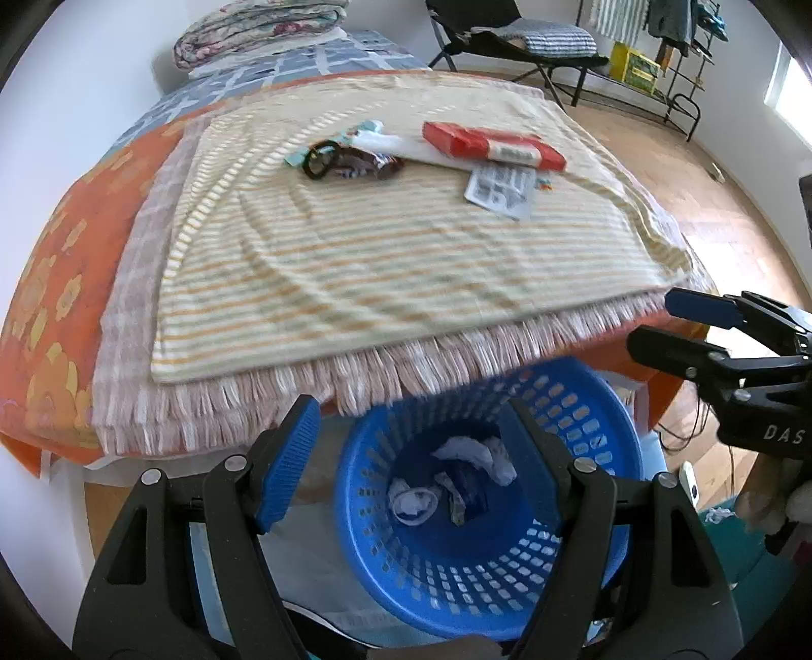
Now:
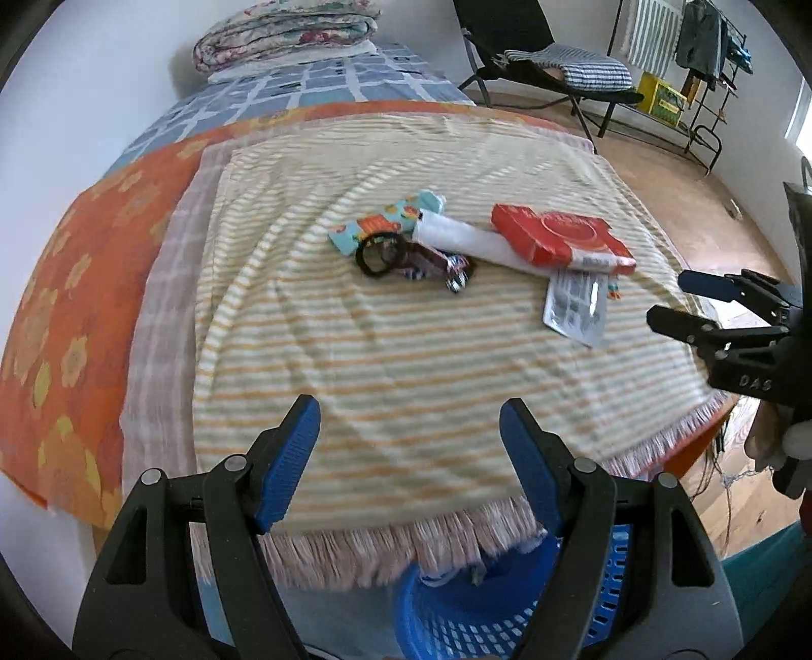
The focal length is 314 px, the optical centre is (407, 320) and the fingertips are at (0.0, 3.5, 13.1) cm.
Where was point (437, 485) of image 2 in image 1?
[358, 319]
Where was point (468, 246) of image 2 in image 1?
[396, 148]
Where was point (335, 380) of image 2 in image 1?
[276, 245]
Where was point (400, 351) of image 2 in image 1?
[332, 222]
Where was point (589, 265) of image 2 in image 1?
[510, 156]
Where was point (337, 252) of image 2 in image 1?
[289, 167]
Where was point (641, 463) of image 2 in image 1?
[592, 328]
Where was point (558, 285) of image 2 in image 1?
[481, 173]
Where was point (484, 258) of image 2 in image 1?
[412, 158]
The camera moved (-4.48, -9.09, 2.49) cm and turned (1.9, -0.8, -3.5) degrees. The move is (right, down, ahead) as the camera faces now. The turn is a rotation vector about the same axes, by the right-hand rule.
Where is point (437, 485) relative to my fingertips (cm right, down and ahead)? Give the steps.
In image 1: (358, 319)
Lens distortion: too large to triangulate
Depth ≈ 16.3 cm
Right of the camera ≈ 1.8 cm
Down from the camera ≈ 9.6 cm
From the fingertips = (right, down, depth) - fingertips = (1.8, 9.6, 16.3) - (0.0, 3.5, 13.1) = (1.8, 6.1, 3.2) cm
Is that point where the fingertips would close? no
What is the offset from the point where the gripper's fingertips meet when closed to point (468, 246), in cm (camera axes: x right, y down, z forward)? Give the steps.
In image 1: (396, 148)
Lens distortion: too large to triangulate
Depth ≈ 24.0 cm
Right of the camera ≈ 4.9 cm
Down from the camera ≈ -5.8 cm
From the fingertips = (right, down, depth) - fingertips = (4.9, -5.8, 24.0) - (0.0, 3.5, 13.1) = (4.9, -9.3, 10.9) cm
Is that point where the fingertips would close? no
